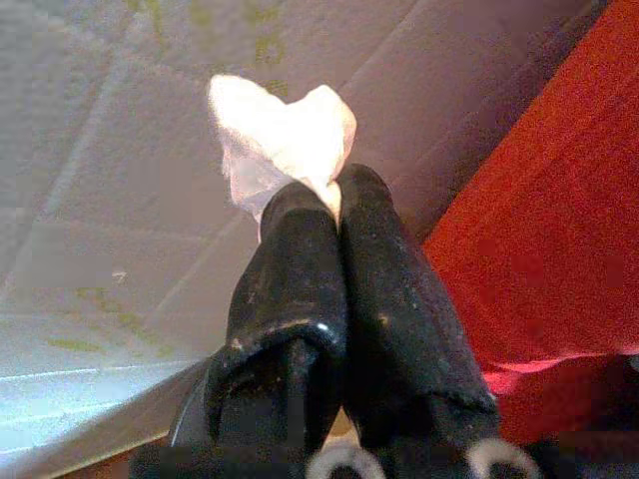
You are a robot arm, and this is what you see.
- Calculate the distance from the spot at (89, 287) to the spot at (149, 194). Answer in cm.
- about 9.4 cm
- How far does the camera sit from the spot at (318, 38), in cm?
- about 17.0 cm
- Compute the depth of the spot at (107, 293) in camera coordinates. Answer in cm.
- about 26.8 cm
